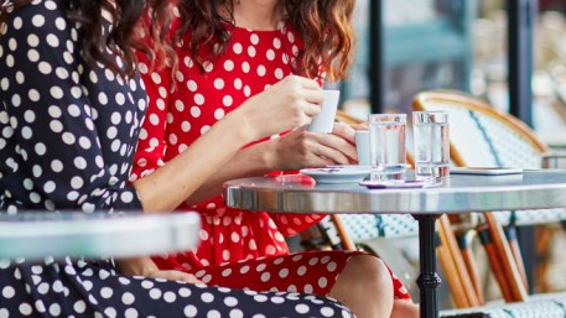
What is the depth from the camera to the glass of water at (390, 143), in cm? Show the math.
Opposite edges: (388, 113), (388, 180)
True span parallel to the image plane ~ 10.8 cm
Span in the image = 180 - 113 = 67 px
Focal length ~ 2900 px
Distance = focal length * true span / span in the image = 2900 * 10.8 / 67 = 467.5 cm
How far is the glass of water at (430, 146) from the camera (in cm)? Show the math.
Opposite edges: (432, 111), (433, 182)
True span parallel to the image plane ~ 11.6 cm
Span in the image = sqrt((433 - 432)**2 + (182 - 111)**2) = 71 px
Distance = focal length * true span / span in the image = 2900 * 11.6 / 71 = 473.8 cm
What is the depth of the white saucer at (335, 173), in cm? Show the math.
Opposite edges: (300, 172), (371, 169)
True span parallel to the image plane ~ 11.5 cm
Span in the image = sqrt((371 - 300)**2 + (172 - 169)**2) = 71 px
Distance = focal length * true span / span in the image = 2900 * 11.5 / 71 = 469.7 cm
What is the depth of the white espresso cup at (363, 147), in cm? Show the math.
Opposite edges: (362, 129), (363, 165)
True span parallel to the image plane ~ 6.2 cm
Span in the image = sqrt((363 - 362)**2 + (165 - 129)**2) = 36 px
Distance = focal length * true span / span in the image = 2900 * 6.2 / 36 = 499.4 cm
